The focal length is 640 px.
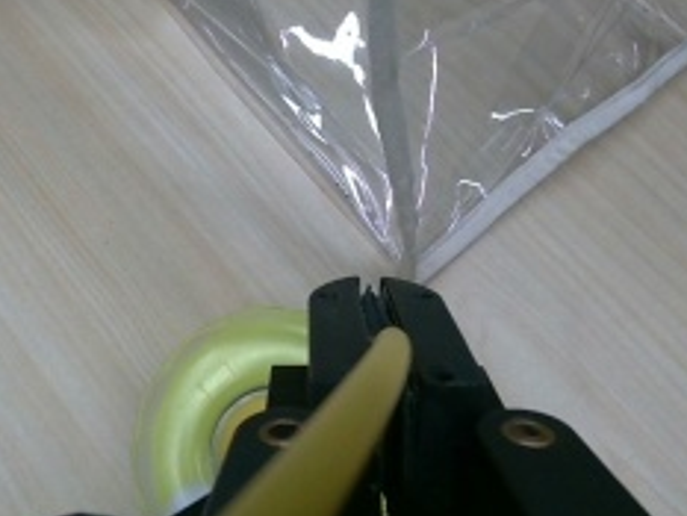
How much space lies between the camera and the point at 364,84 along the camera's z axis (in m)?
0.296

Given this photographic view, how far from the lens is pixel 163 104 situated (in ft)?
0.926

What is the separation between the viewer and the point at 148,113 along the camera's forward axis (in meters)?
0.280

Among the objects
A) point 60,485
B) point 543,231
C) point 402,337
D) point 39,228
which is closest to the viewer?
point 402,337

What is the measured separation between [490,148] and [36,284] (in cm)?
19.8

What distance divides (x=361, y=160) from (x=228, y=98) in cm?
6.6

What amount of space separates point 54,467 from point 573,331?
20.8cm

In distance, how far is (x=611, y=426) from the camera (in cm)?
25.3

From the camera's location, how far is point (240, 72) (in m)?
0.292

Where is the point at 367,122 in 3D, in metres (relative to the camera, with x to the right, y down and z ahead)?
(0.010, -0.060, 0.288)

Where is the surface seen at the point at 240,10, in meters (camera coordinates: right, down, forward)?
(-0.049, -0.116, 0.304)

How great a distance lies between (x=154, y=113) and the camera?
0.280 meters

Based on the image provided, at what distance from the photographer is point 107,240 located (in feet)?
0.842

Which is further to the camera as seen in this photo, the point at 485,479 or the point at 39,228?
the point at 39,228

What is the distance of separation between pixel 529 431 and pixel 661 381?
0.218 metres

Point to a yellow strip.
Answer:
[308, 482]

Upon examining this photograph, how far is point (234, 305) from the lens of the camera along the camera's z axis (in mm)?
253
